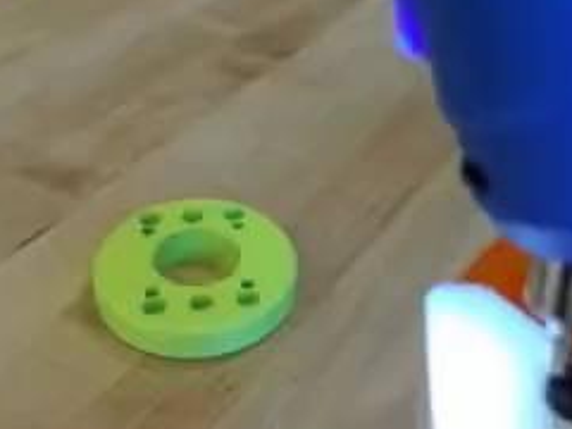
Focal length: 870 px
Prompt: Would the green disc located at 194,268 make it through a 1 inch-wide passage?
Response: nope

